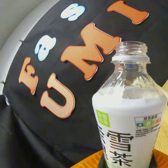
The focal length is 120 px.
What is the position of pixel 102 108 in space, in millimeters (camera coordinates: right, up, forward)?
(12, -18, 78)

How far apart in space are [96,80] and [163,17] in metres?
0.624

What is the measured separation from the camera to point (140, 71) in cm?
8.1

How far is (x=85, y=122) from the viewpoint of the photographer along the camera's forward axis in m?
0.766

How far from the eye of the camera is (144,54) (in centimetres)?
8.1

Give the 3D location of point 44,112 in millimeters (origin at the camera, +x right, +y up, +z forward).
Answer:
(-319, -232, 914)

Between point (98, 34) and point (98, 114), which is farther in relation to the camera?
point (98, 34)

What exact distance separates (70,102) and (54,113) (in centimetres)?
18.8

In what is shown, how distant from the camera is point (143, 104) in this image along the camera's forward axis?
0.066 meters

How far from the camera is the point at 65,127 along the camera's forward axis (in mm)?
834

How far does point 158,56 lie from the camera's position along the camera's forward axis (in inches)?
22.59

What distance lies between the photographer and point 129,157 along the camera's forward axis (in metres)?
0.076

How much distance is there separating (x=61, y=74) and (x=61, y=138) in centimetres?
53.3

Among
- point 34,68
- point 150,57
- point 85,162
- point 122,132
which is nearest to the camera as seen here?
point 122,132

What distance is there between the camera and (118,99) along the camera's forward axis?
0.073 m

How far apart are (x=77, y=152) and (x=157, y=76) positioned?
2.751 ft

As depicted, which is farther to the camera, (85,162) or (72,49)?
(72,49)
